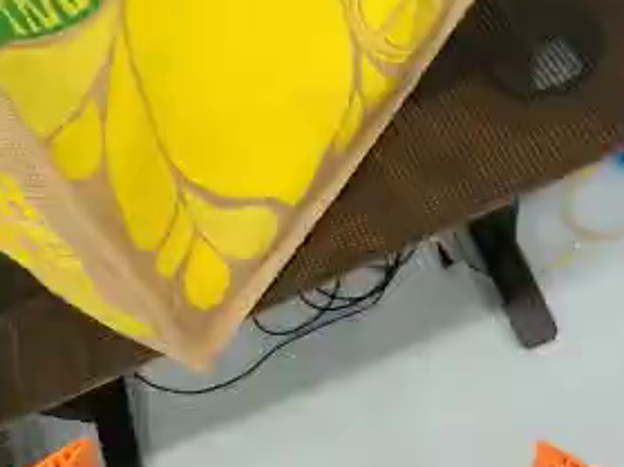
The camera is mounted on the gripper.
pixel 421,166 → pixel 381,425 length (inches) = 25.5
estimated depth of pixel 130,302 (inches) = 13.5
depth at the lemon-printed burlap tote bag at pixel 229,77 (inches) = 15.0
